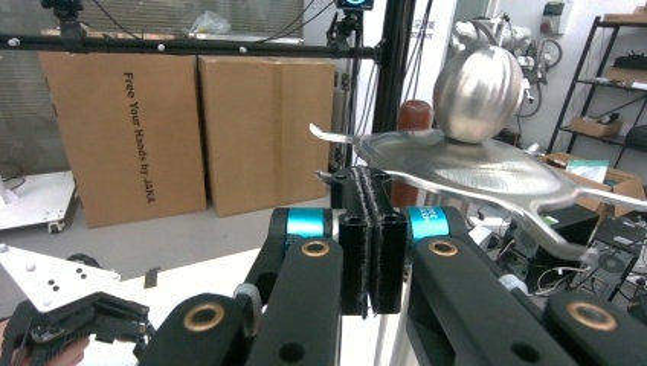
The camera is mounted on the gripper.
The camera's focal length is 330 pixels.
Estimate the distance from the camera to the spot at 533,99. Use metres.
around 2.77 metres
Which would the camera see as farther away: the spot at 536,287 or the spot at 402,160?
the spot at 536,287
Which one is more in the foreground, the spot at 14,105 or the spot at 501,253?
the spot at 501,253
What distance separates the spot at 403,144 from the camera in metres?
around 0.13 metres
What distance is the spot at 513,234 from the camera at in metres?
around 1.57 metres
how far is the spot at 513,234 from the spot at 402,160 in real life
Use metres.
around 1.73 metres
From the spot at 501,253, how far is the spot at 403,144 in metres?
around 1.74 metres
